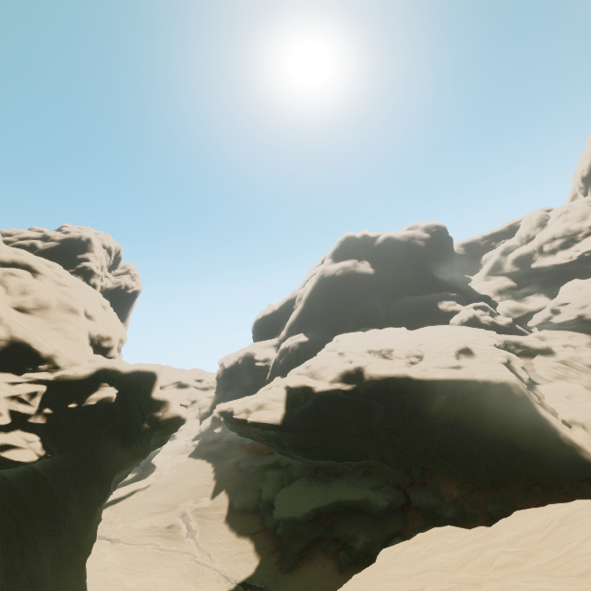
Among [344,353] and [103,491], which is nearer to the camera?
[103,491]

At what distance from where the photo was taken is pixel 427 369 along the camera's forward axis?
3084 cm

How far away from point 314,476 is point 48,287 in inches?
1480

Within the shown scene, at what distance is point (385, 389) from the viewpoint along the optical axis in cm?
3056

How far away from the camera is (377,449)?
31.7 metres

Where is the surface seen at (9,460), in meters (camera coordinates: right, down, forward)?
(-15.58, 8.99, 16.11)

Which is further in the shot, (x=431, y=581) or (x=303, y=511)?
(x=303, y=511)

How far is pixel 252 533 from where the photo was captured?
37.0 meters

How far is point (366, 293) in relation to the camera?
67.3 m

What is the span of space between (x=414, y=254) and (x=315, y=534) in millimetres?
64257

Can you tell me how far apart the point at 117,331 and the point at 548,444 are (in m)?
42.6

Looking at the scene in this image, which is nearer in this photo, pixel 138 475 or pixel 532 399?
pixel 532 399

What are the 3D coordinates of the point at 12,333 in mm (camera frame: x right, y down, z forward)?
(-21251, 2877, 22188)

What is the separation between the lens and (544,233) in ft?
257

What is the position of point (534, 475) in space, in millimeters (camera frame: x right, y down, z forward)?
(17898, 13467, 22156)

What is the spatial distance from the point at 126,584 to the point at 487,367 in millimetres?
40583

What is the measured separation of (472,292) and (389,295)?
1952cm

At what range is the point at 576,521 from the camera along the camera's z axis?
33.2ft

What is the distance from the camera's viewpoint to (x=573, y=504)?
448 inches

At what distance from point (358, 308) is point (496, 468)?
1627 inches

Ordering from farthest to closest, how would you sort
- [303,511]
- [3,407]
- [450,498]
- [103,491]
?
[303,511] → [450,498] → [103,491] → [3,407]

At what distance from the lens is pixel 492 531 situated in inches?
482

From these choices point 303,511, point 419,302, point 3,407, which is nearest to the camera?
point 3,407
